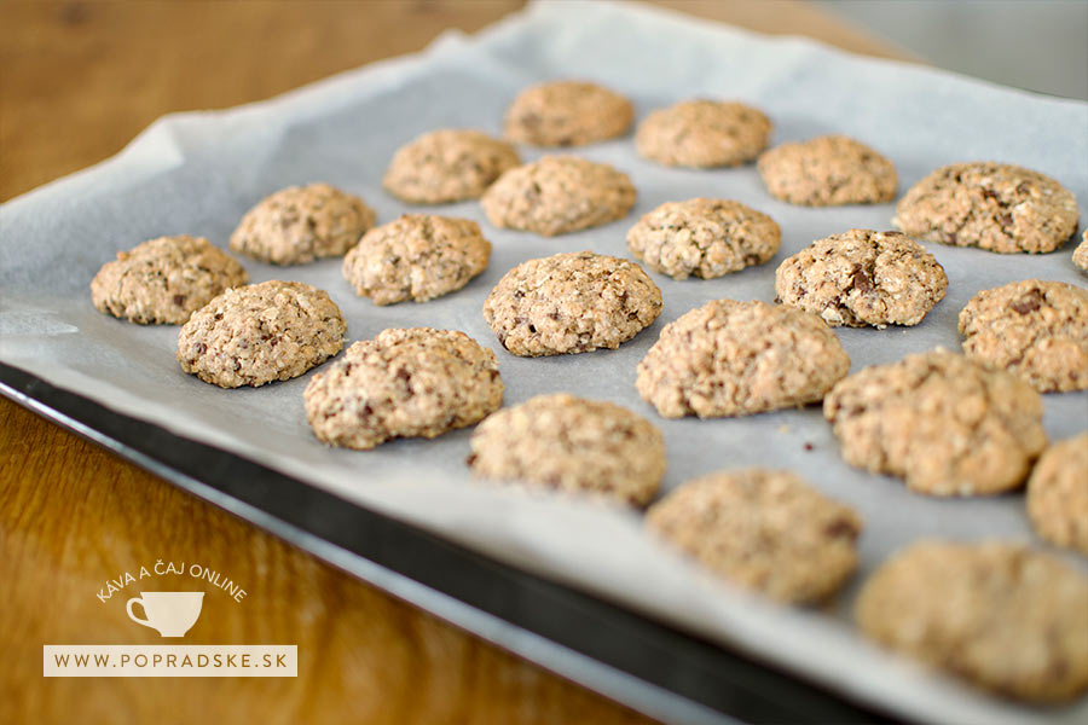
Give me the range from the camera to the golden brown cookie at (939,424). Measure in cm. Digits only. -> 32.3
The oatmeal cookie at (741,360) is less than 20 cm from camera, true? Write 1 for yes and 0 for no. -> 0
Give me the direct distance from the golden brown cookie at (939,424) to the oatmeal cookie at (741,360). Measure in cm. Digits only. -> 5.5
Not the pixel distance, the real one: how far is the spot at pixel (492,511) from the spot at pixel (99,243) in cm? Digits only. -> 22.8
Find the depth of the spot at pixel (492,511). Measure in cm. Digits only. -> 28.5
